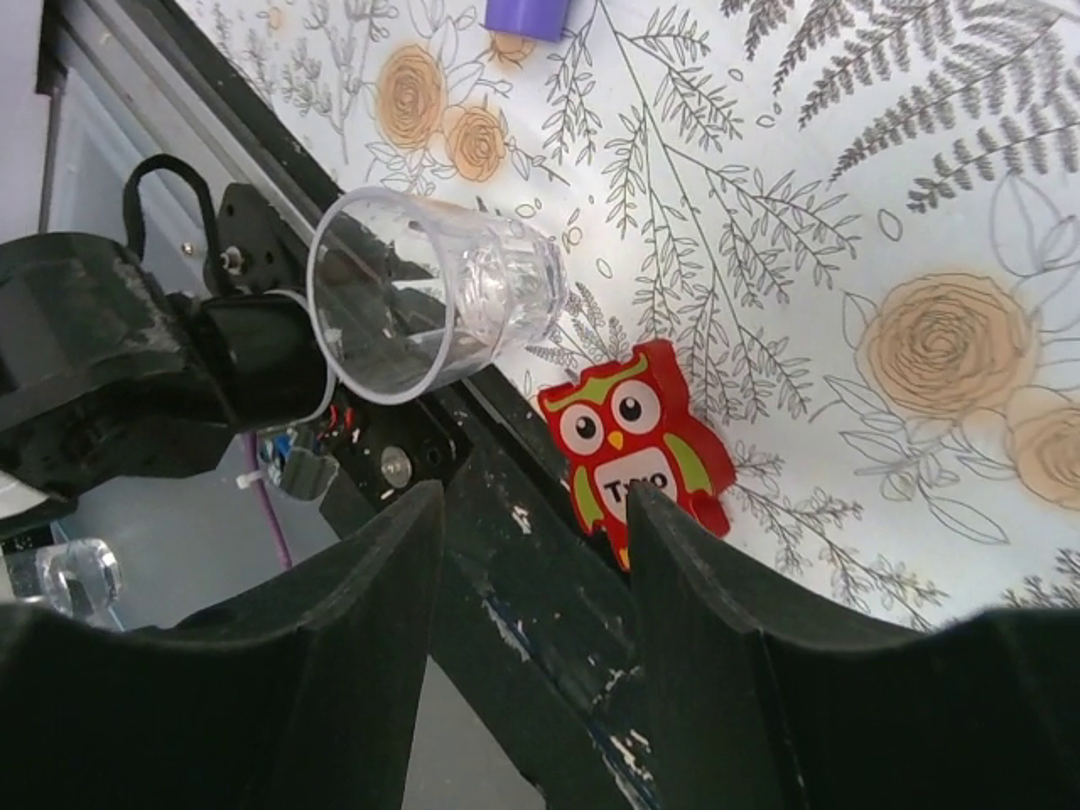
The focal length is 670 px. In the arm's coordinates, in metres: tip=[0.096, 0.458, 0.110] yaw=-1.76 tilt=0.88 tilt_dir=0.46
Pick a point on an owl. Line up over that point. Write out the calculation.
Owl: at (625, 429)
Going straight down, the gripper lands at: (681, 433)
Error right in the image ≈ -0.019 m
Error up in the image ≈ -0.001 m
Image right, in the arm's axes = (cos(yaw), sin(yaw)) = (cos(-1.76), sin(-1.76)) = (-0.188, -0.982)
Image up, in the arm's axes = (-sin(yaw), cos(yaw)) = (0.982, -0.188)
Move = error right × image right + error up × image up = -0.019 × (-0.188, -0.982) + (-0.001) × (0.982, -0.188) = (0.003, 0.019) m
Target = tip + move = (0.096, 0.458) + (0.003, 0.019) = (0.099, 0.477) m
Distance to move = √(0.003² + 0.019²) = 0.019 m
Lined up already (within 0.02 m)? 0.019 < 0.02, so yes
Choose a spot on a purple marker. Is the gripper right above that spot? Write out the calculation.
Purple marker: at (527, 24)
Going straight down, the gripper lands at: (681, 433)
Error right in the image ≈ -0.053 m
Error up in the image ≈ 0.125 m
Image right, in the arm's axes = (cos(yaw), sin(yaw)) = (cos(-1.76), sin(-1.76)) = (-0.188, -0.982)
Image up, in the arm's axes = (-sin(yaw), cos(yaw)) = (0.982, -0.188)
Move = error right × image right + error up × image up = -0.053 × (-0.188, -0.982) + 0.125 × (0.982, -0.188) = (0.133, 0.029) m
Target = tip + move = (0.096, 0.458) + (0.133, 0.029) = (0.229, 0.487) m
Distance to move = √(0.133² + 0.029²) = 0.136 m
Lined up (within 0.02 m)? 0.136 ≥ 0.02, so no
